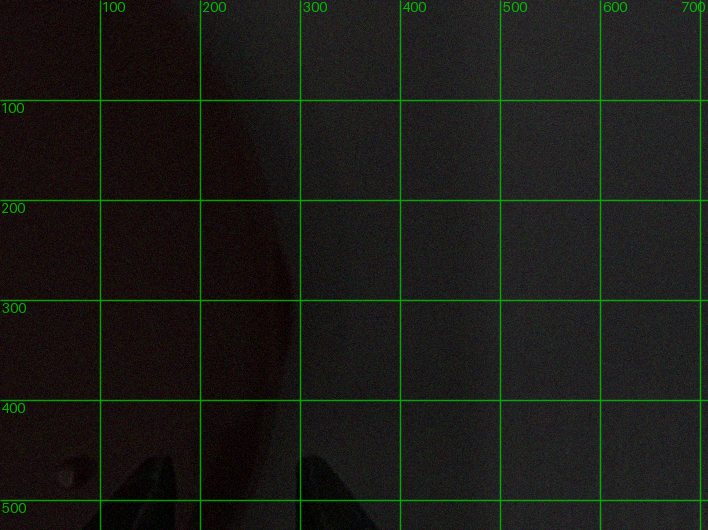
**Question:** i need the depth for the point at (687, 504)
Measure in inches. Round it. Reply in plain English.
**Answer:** Its depth is about 6 inches.

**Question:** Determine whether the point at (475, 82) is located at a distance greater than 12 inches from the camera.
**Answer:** No

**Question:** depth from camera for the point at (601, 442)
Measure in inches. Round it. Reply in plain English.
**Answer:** Estimated at 6 inches.

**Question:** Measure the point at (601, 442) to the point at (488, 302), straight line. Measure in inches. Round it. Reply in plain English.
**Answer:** About 1 inch.

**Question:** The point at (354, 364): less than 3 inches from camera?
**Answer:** No

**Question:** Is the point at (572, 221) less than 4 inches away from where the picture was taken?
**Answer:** No

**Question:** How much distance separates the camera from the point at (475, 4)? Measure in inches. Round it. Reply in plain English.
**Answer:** I'd estimate 6 inches.

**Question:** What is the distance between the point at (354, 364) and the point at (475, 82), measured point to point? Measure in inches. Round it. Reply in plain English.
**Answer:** That's roughly 2 inches.

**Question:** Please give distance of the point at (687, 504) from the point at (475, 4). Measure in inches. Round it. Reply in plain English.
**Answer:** My estimate is 3 inches.

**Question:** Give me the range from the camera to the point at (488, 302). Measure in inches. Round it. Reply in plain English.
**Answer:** Depth: 6 inches.

